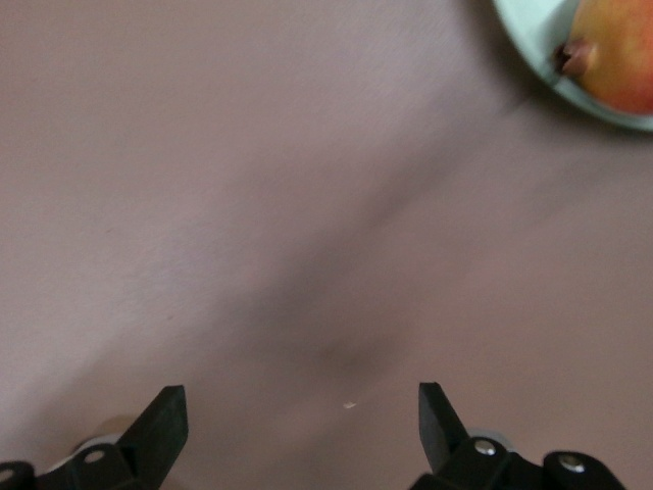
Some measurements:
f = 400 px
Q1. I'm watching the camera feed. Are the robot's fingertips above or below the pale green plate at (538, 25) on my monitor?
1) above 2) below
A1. 2) below

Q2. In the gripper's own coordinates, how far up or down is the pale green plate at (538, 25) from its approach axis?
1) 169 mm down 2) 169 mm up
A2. 2) 169 mm up

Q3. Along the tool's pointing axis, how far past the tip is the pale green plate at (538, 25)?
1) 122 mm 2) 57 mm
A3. 2) 57 mm

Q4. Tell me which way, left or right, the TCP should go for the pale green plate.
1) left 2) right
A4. 2) right

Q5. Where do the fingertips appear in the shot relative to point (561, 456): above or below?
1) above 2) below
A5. 1) above

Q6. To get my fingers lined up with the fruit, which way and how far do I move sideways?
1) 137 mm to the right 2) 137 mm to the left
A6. 1) 137 mm to the right

